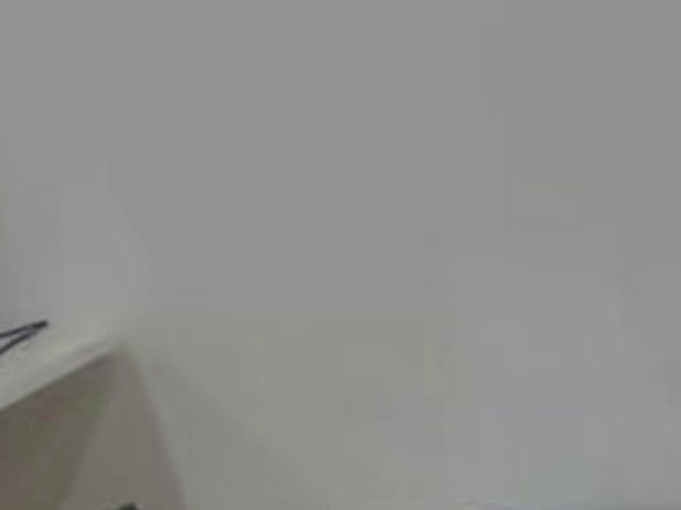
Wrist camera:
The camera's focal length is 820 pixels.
Along the viewing direction, how far away is the spot at pixel x=268, y=6?
Options: 136 cm | 71 cm | 37 cm
71 cm
Along the viewing direction, how far away is the spot at pixel x=199, y=186?
Options: 73 cm | 127 cm | 390 cm | 223 cm
73 cm
Along the viewing direction, how far away is the spot at pixel x=325, y=384?
Options: 290 cm | 145 cm | 36 cm | 73 cm
73 cm
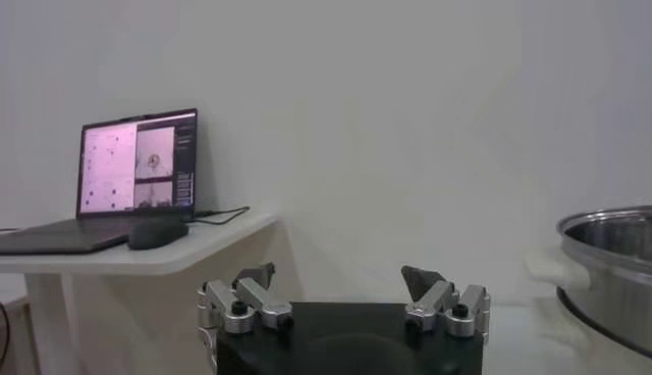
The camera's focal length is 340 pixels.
Along the viewing direction, how far away is the spot at pixel x=182, y=279?
Options: 85 cm | 163 cm | 315 cm
85 cm
Along the viewing direction, how far away is the spot at pixel x=115, y=213?
Options: 46 cm | 27 cm | 81 cm | 15 cm
81 cm
Along the viewing direction, how far away is the spot at pixel x=102, y=92?
Options: 86 cm | 60 cm
86 cm
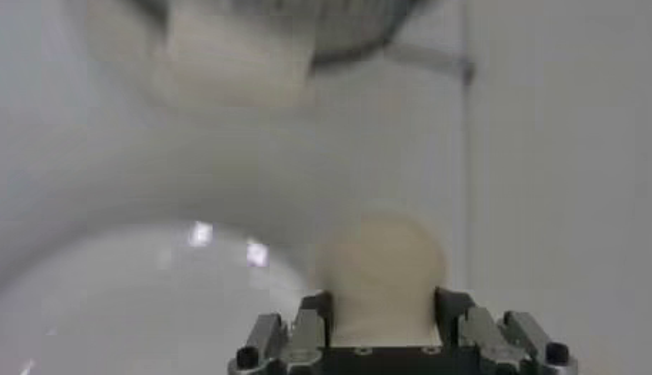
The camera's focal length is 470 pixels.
Along the viewing direction, how far away is the spot at pixel x=217, y=271?
Options: 44 cm | 25 cm
44 cm
Along the viewing direction, how far away is the spot at pixel x=470, y=124?
Options: 60 cm | 13 cm | 28 cm | 6 cm
60 cm
Along the viewing direction, how far away is the spot at pixel x=244, y=63?
Options: 28 cm | 43 cm | 17 cm
28 cm
